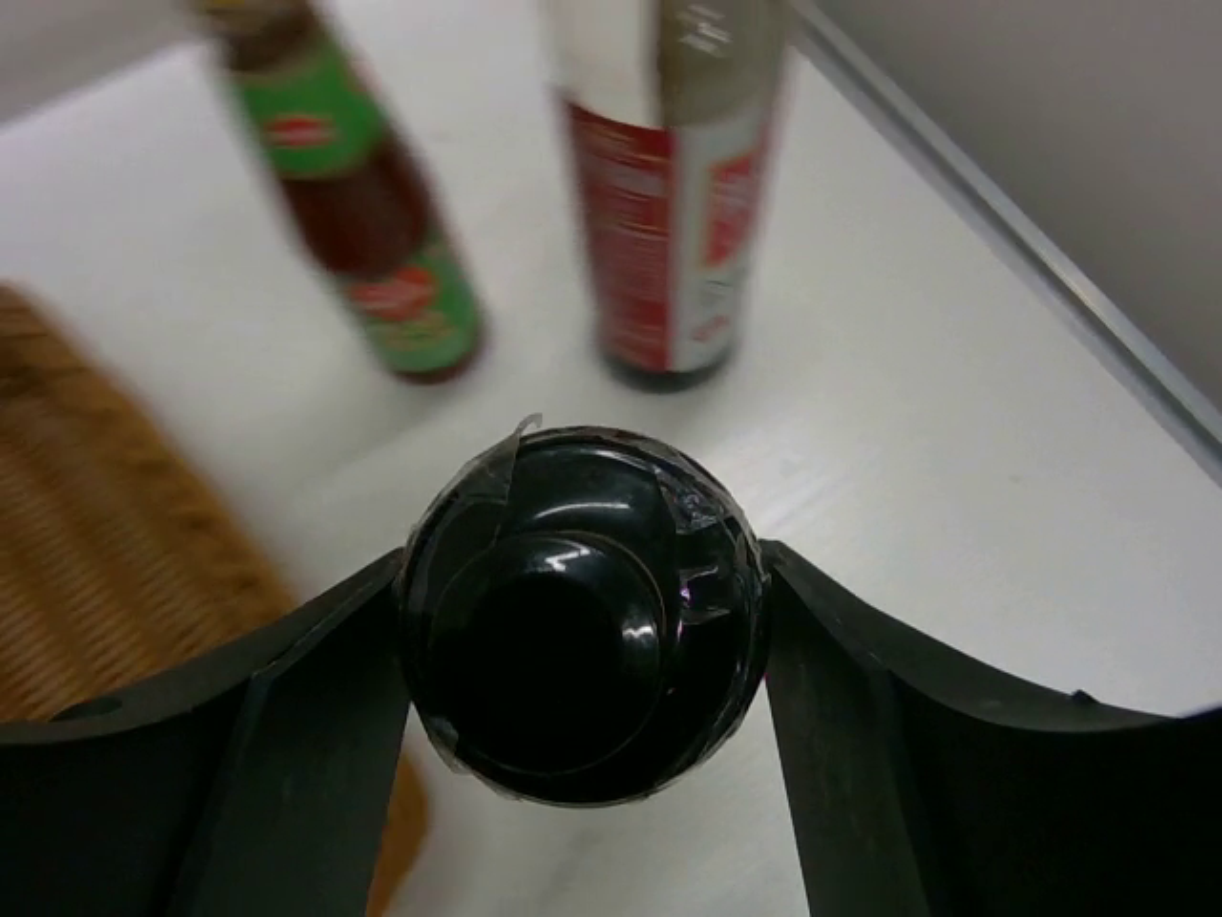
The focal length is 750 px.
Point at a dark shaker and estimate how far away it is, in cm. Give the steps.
Position in the image: (583, 612)
Endpoints: (554, 805), (610, 429)
Span in pixels = sqrt((610 - 554)^2 + (805 - 429)^2) = 380 px
Real span ≈ 5.4 cm
Depth = focal length * real span / span in pixels = 750 * 5.4 / 380 = 10.7 cm
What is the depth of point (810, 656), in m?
0.104
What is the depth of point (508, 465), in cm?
11.1
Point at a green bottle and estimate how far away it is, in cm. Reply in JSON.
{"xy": [354, 191], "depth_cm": 22.3}
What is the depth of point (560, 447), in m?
0.112
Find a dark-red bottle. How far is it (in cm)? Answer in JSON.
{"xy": [669, 211], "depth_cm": 20.8}
